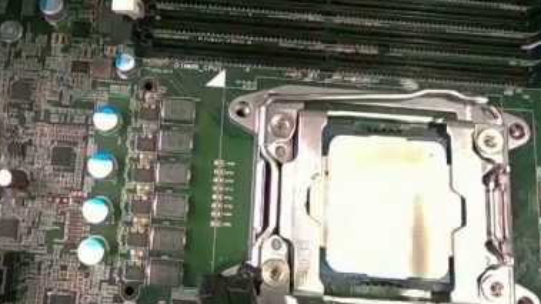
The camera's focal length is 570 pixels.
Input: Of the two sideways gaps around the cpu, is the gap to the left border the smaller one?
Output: No.
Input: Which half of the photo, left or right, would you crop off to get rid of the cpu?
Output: Right.
